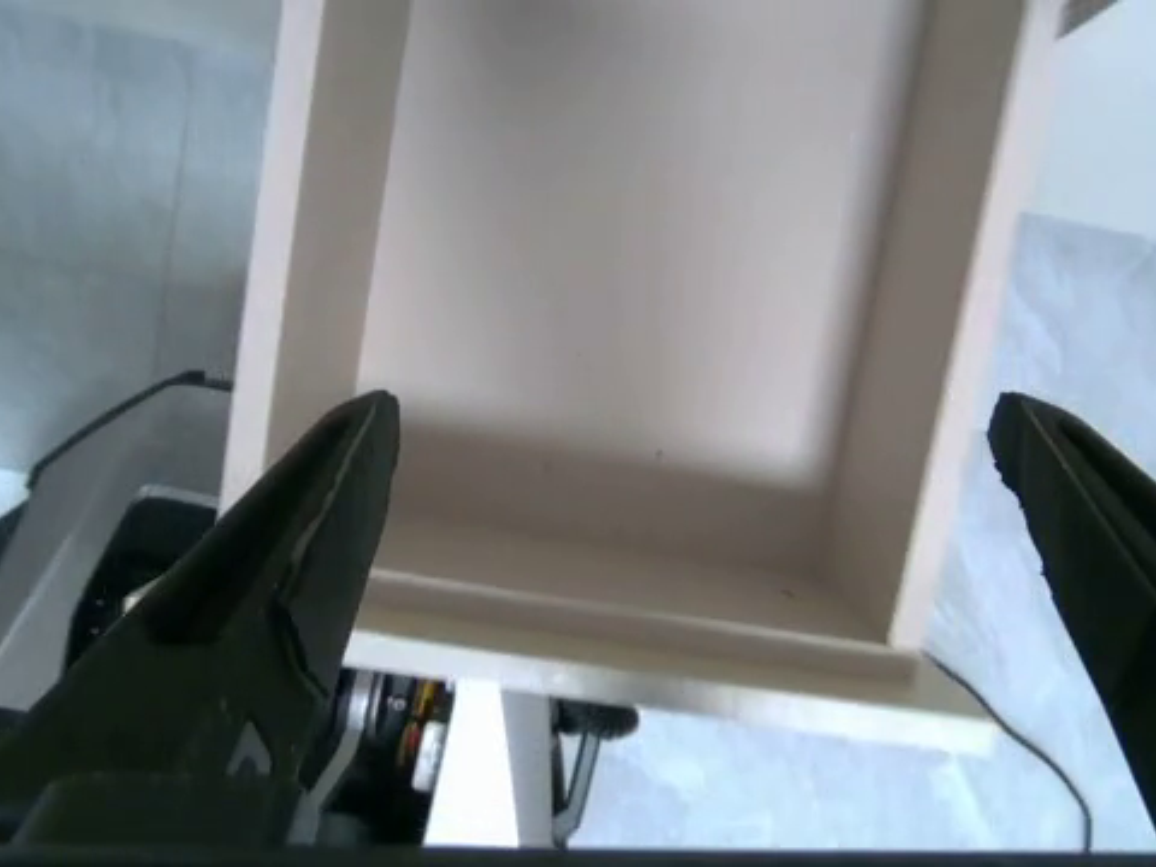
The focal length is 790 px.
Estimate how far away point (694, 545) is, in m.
0.537
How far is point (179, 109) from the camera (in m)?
0.811
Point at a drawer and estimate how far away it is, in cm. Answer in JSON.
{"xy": [637, 215], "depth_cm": 51.8}
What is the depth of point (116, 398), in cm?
85.0
